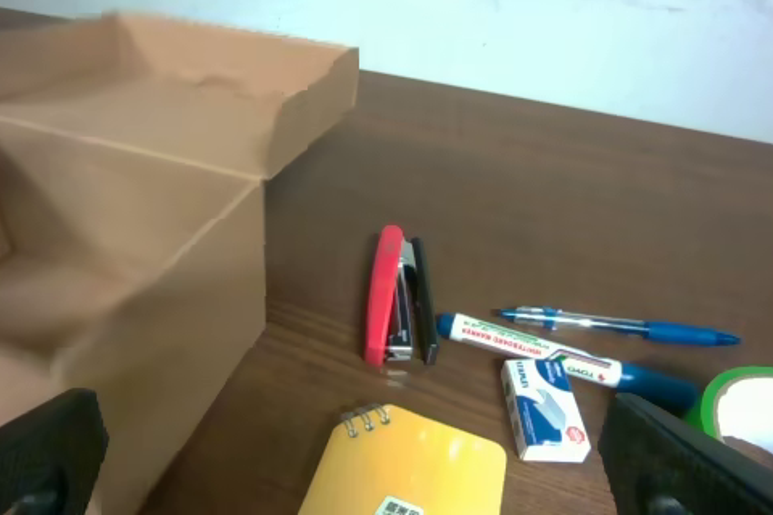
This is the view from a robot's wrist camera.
### Someone behind the camera is looking at the hollow green tape roll at [765, 404]. Which way should they turn their head to see the glossy red stapler at [400, 304], right or left?
left

### Suppose the hollow green tape roll at [765, 404] gets towed away from the glossy red stapler at [400, 304]. Which side of the hollow green tape roll at [765, 404] is at the back, right or left?
left

### A point further along the ray from the blue pen at [669, 332] past the yellow spiral notepad at [403, 465] lies on which side of the yellow spiral notepad at [403, 465], right or left?
left

### From the viewpoint of someone looking out from the camera, is the blue pen at [669, 332] on their right or left?
right

